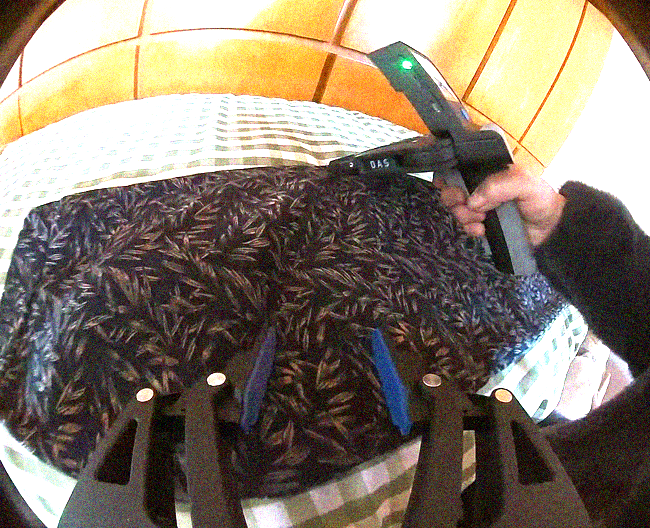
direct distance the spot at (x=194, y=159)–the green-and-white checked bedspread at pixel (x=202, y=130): 0.074 m.
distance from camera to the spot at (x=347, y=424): 0.101 m.
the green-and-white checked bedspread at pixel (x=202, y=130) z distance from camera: 0.244 m.
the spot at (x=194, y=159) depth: 0.206 m.
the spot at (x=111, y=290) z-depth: 0.096 m.
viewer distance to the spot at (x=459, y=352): 0.146 m.
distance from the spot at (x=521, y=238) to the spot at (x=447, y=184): 0.082 m.
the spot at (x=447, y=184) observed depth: 0.181 m.
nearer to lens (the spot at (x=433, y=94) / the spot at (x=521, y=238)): The spot at (x=433, y=94).
